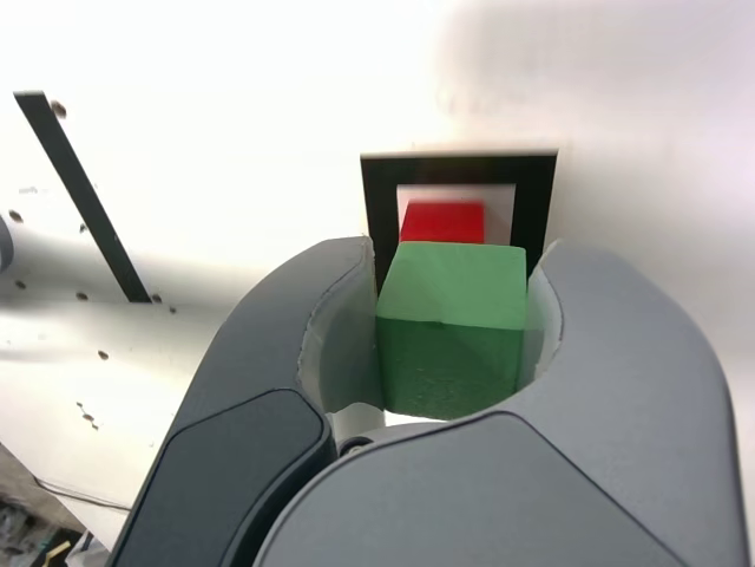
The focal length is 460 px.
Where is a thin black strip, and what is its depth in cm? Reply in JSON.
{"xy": [35, 106], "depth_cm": 25.3}
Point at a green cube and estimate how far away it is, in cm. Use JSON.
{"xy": [452, 304], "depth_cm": 11.8}
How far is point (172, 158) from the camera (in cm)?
25.9
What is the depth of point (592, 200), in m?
0.231
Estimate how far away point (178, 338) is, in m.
0.356
